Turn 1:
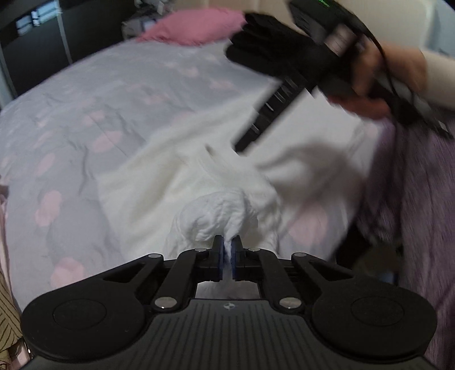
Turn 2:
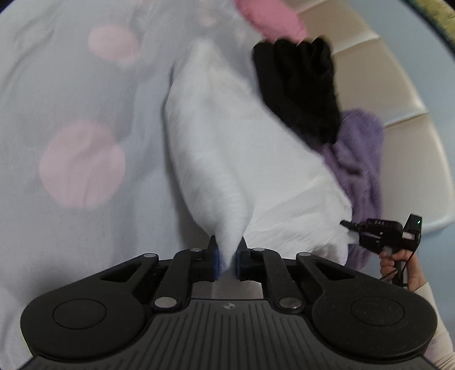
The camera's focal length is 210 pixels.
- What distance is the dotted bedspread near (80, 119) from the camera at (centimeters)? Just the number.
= 12.6
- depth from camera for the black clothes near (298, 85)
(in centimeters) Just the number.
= 38.0
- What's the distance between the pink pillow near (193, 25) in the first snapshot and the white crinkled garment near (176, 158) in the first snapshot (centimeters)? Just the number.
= 97.0
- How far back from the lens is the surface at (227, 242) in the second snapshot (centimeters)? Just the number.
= 13.5
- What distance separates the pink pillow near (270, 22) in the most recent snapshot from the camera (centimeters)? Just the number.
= 65.2
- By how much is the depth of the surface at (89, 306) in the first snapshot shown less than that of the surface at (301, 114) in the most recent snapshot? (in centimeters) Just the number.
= 36.0
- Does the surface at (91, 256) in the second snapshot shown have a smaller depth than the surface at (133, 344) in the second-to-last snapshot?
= no
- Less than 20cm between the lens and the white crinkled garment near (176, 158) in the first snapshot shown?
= no
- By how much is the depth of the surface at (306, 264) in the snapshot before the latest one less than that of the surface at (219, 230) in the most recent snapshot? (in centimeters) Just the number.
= 5.7
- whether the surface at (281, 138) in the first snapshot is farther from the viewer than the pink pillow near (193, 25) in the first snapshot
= no
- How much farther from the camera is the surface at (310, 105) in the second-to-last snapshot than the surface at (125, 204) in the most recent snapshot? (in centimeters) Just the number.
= 29.7
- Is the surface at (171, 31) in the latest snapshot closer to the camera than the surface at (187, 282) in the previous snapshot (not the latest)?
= no
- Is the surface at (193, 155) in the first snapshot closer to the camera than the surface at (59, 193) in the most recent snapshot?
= no
